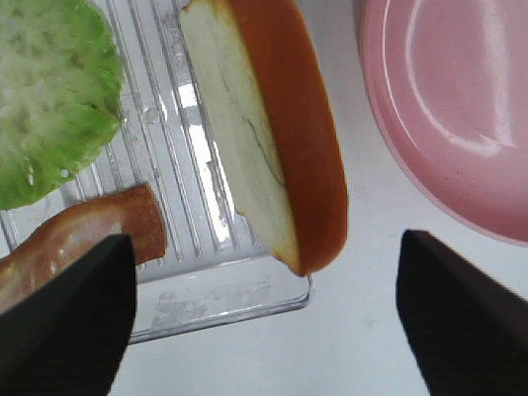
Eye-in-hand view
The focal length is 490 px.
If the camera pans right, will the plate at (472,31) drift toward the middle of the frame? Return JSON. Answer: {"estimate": "yes"}
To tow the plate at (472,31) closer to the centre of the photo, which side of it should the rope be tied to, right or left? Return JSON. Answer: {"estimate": "left"}
